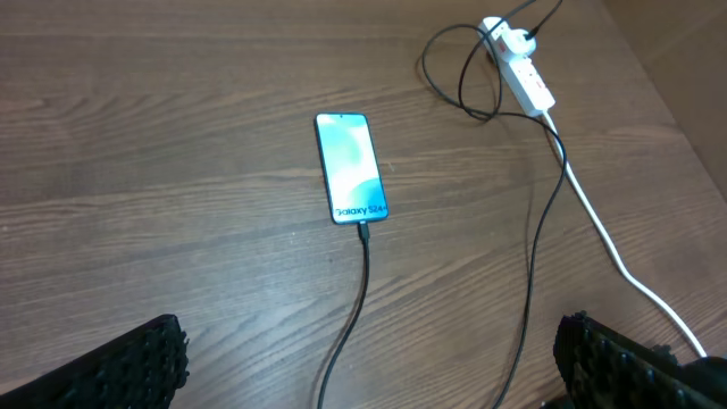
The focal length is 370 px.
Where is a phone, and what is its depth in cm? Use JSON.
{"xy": [357, 198], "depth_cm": 47.6}
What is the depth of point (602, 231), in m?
0.61
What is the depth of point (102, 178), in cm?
39.0
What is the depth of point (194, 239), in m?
0.40
